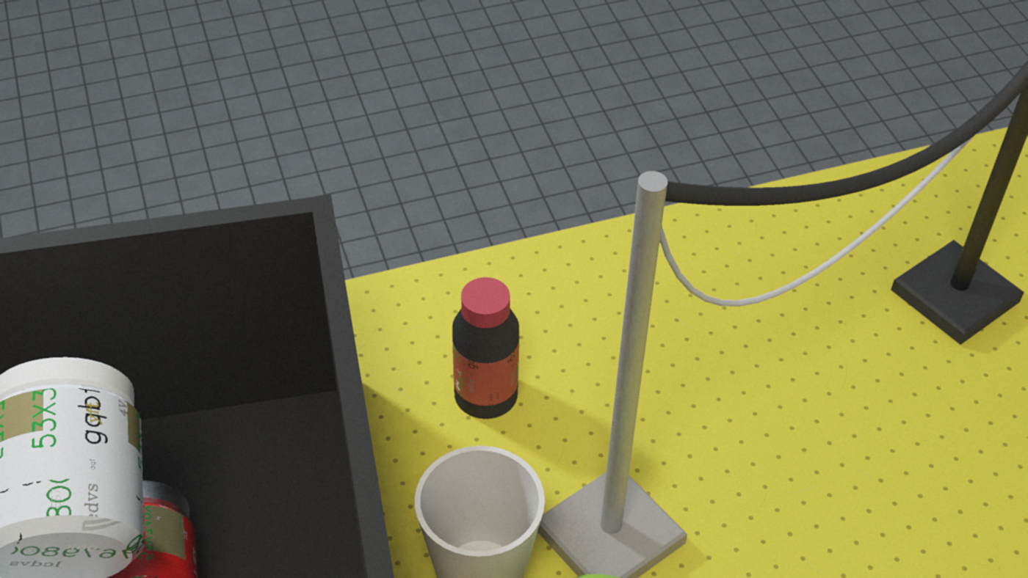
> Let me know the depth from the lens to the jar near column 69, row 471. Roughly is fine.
26 inches
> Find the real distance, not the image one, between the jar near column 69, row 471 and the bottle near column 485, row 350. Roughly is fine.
11 inches
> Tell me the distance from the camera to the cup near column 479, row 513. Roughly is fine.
32 inches
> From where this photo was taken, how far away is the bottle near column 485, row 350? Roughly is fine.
34 inches
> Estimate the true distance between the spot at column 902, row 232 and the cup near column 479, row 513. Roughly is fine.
16 inches
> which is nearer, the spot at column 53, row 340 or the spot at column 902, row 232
the spot at column 53, row 340
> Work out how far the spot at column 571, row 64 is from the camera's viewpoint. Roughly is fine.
94 inches
